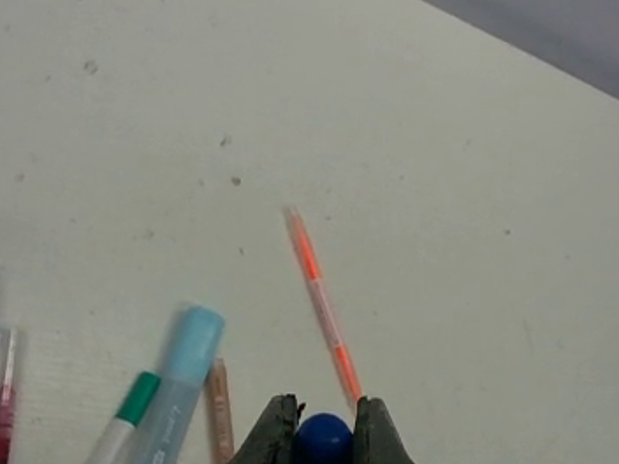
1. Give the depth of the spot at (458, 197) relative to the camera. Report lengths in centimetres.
56.0 cm
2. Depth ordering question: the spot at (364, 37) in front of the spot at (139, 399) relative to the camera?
No
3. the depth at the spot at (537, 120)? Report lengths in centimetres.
63.7 cm
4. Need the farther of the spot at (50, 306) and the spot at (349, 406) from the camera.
The spot at (349, 406)
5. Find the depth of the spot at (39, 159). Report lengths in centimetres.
40.5 cm
